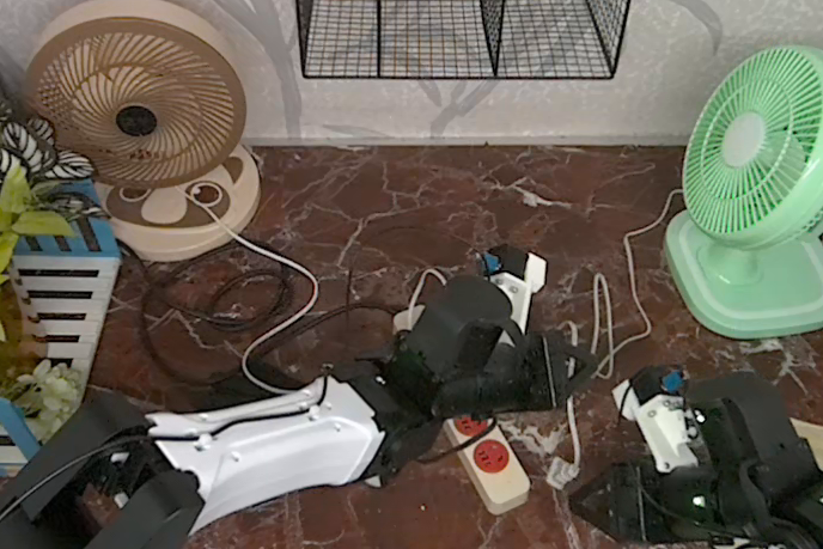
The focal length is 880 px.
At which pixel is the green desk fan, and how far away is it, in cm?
(779, 158), 85.7 cm
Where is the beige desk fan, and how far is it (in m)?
(145, 97), 0.938 m
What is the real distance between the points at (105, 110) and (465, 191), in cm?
47.6
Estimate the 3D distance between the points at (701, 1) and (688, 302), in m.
0.378
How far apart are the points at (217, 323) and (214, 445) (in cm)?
54.0
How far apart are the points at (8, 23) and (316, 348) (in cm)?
57.0
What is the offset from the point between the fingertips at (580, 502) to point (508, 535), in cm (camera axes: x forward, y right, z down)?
6.9, -5.8, 5.5
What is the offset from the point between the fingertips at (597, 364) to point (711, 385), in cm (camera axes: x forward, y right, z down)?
-12.7, 6.2, -0.4
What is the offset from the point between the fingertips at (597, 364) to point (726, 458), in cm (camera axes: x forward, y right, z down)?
-15.5, 6.4, 4.6
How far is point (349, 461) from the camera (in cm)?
61.3
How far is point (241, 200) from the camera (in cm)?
115.1
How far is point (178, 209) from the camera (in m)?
1.120
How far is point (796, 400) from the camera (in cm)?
98.7
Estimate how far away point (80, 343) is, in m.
1.021
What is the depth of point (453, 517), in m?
0.900
